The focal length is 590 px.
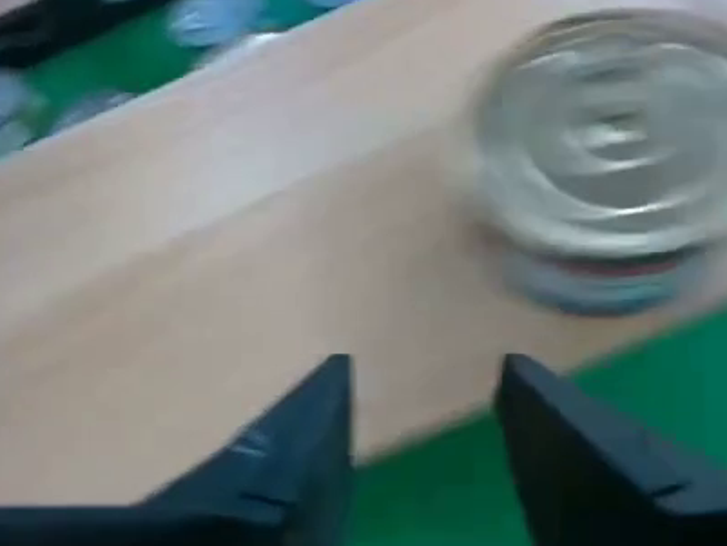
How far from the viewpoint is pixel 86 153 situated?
0.930ft

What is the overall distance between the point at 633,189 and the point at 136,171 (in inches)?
8.16

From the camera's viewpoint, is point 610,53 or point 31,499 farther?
point 31,499

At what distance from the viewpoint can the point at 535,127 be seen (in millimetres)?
178

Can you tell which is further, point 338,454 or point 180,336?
point 180,336

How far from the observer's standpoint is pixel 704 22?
22.7cm

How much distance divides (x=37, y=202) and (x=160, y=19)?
365 mm

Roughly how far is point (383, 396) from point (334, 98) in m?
0.14

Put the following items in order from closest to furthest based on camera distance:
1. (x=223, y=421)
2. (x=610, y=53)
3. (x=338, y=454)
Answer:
(x=338, y=454), (x=610, y=53), (x=223, y=421)

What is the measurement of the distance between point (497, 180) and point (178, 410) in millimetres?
130

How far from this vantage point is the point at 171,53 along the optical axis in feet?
1.77

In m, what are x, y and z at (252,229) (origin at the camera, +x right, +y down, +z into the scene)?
(-0.043, -0.017, 0.234)

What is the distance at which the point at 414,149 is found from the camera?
233 millimetres

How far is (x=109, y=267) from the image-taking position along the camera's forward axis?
24.4 centimetres

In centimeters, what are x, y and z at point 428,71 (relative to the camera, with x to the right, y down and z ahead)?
(2.8, -8.5, 25.2)

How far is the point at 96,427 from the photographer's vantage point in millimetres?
208

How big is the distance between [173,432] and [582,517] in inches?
6.19

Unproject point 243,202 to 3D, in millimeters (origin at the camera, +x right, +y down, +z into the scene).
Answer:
(-48, -29, 243)

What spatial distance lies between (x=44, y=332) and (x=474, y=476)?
21.4cm

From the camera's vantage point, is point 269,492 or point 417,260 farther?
point 417,260

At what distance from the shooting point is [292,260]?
22.2 cm

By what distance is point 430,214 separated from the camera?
0.22 m

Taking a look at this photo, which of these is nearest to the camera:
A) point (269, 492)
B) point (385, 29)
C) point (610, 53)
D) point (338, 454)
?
point (269, 492)
